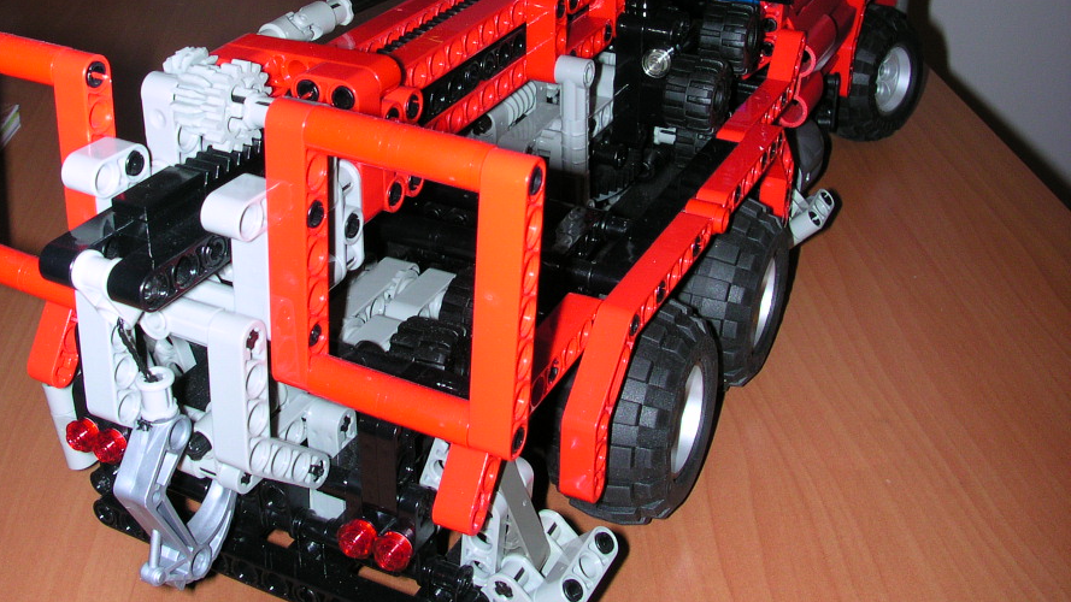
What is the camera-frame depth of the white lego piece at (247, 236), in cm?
23.8
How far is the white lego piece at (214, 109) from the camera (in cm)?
25.7
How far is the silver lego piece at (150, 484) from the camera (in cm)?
26.3
